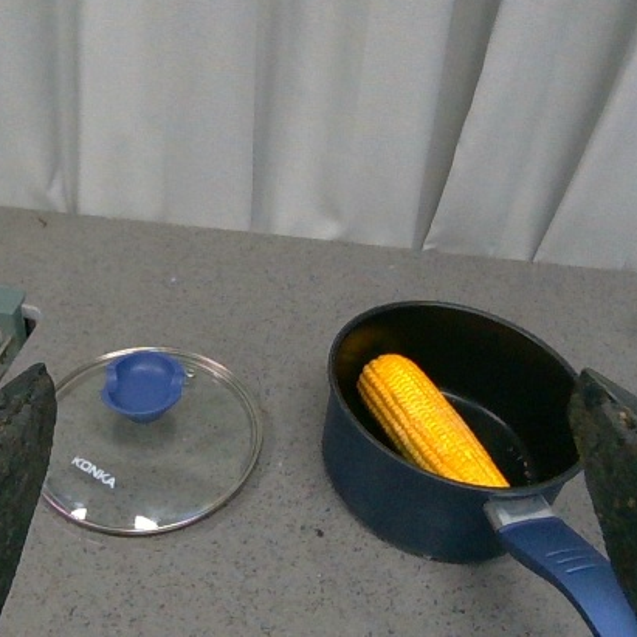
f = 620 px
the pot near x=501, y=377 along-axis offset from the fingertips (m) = 0.285
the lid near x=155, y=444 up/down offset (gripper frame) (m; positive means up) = -0.267
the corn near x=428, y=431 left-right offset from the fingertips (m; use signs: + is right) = 0.107
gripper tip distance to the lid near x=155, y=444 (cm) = 37.5
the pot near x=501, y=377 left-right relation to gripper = right
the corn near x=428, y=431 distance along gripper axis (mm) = 221
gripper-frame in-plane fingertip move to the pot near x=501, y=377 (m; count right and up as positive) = 0.180, -0.233
